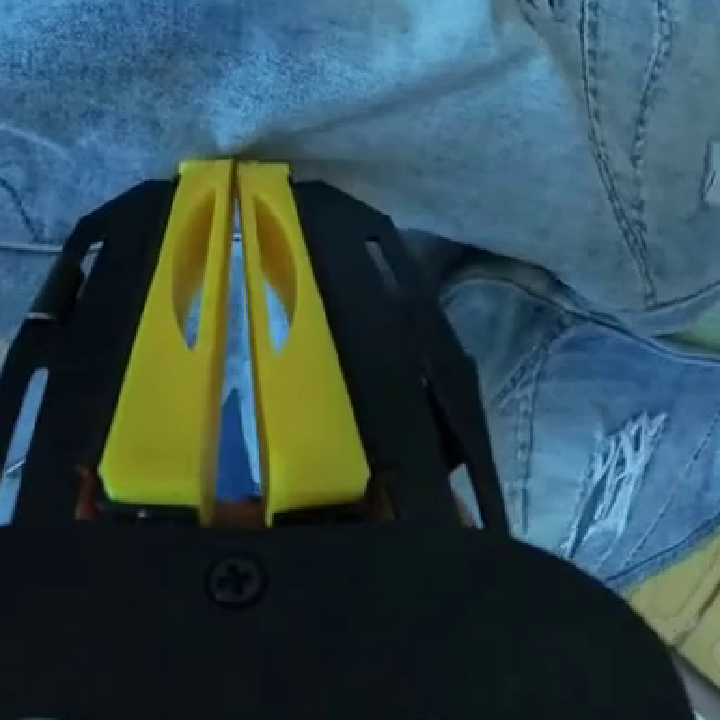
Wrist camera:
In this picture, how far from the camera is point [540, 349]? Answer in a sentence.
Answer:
In camera coordinates, point [540, 349] has a depth of 0.284m.
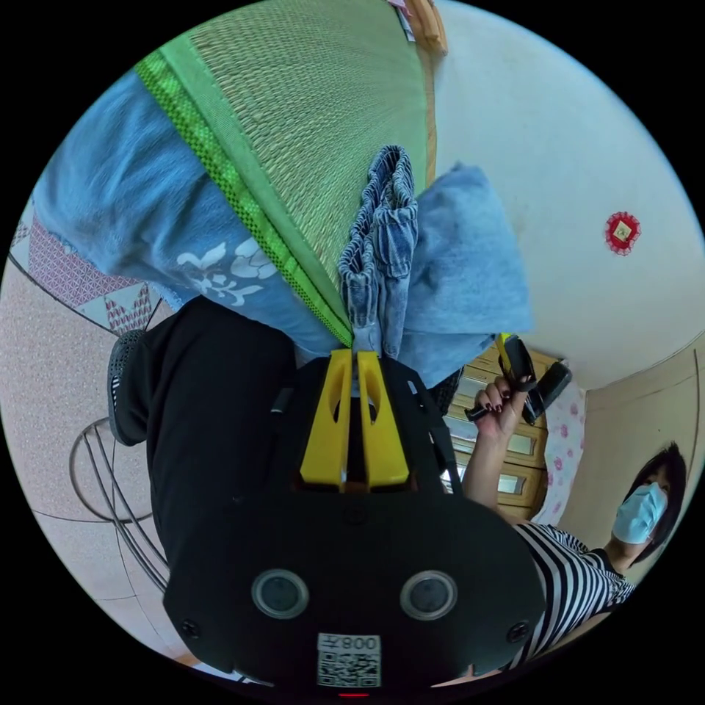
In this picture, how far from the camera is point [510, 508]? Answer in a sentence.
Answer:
In camera coordinates, point [510, 508] has a depth of 1.302m.
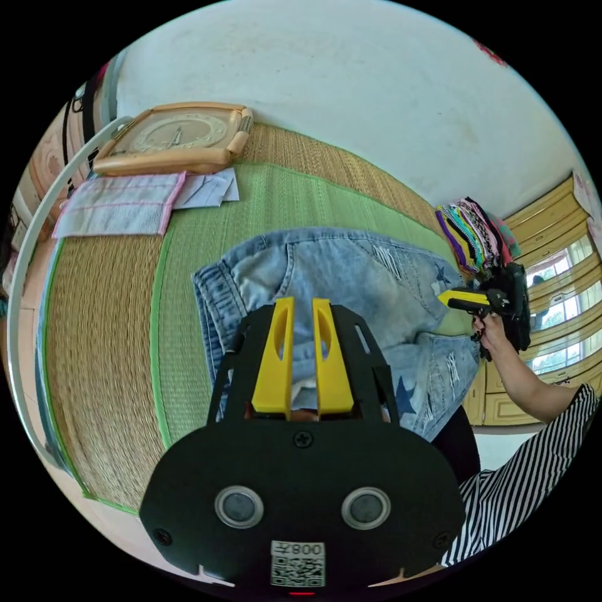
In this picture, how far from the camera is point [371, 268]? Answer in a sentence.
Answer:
In camera coordinates, point [371, 268] has a depth of 0.349m.
